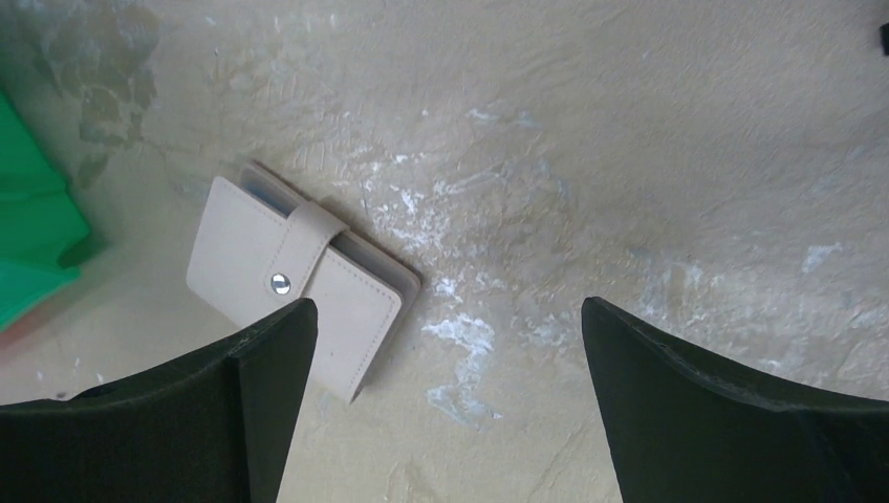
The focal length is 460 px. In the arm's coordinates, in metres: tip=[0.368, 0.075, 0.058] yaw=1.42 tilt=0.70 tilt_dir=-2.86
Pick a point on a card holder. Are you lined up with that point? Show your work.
Card holder: pixel (252, 252)
Going straight down, the gripper lands at: (487, 266)
Offset right in the image ≈ -0.107 m
Offset up in the image ≈ 0.002 m
Image right, in the arm's axes = (cos(yaw), sin(yaw)) = (cos(1.42), sin(1.42)) = (0.150, 0.989)
Image up, in the arm's axes = (-sin(yaw), cos(yaw)) = (-0.989, 0.150)
Move = offset right * image right + offset up * image up = -0.107 * (0.150, 0.989) + 0.002 * (-0.989, 0.150) = (-0.018, -0.106) m
Target = tip + move = (0.368, 0.075) + (-0.018, -0.106) = (0.350, -0.031) m
Length of the move = sqrt((-0.018)^2 + (-0.106)^2) = 0.108 m
Lined up (within 0.02 m)? 0.108 >= 0.02, so no
